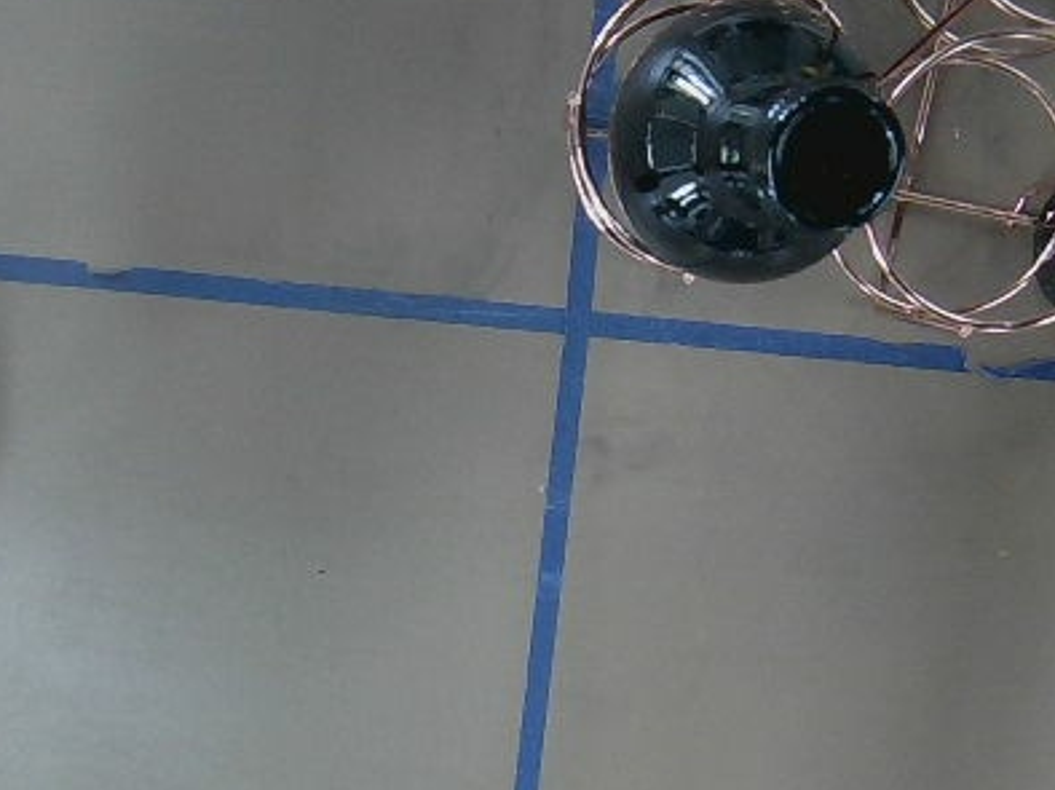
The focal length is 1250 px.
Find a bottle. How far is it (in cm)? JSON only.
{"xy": [753, 143], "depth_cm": 23.9}
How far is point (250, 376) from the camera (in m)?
0.489
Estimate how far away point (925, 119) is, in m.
0.468
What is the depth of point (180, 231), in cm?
47.7
